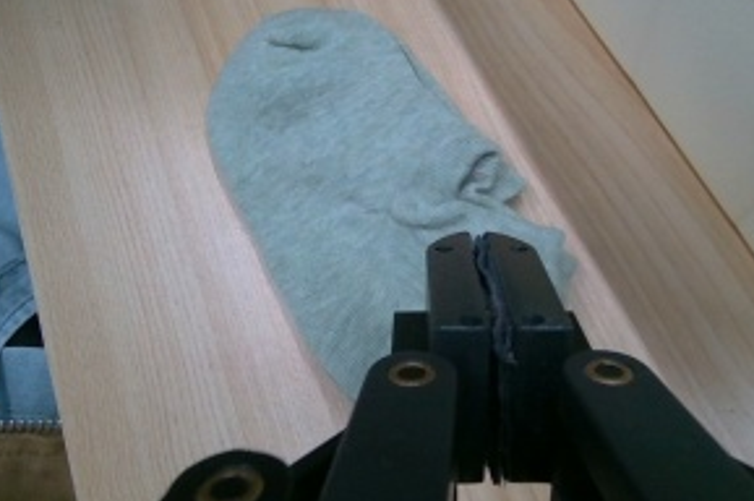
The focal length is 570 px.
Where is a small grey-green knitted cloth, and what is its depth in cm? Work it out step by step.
Pixel: (363, 173)
Edge pixels: (254, 236), (470, 125)
Apparent span = √((470 - 254)² + (236 - 125)²) = 243 px
Physical span ≈ 8.3 cm
Distance = focal length · physical span / apparent span = 570 · 8.3 / 243 = 19.5 cm
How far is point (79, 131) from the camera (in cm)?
21.4
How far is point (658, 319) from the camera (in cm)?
17.0
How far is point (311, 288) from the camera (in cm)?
18.4
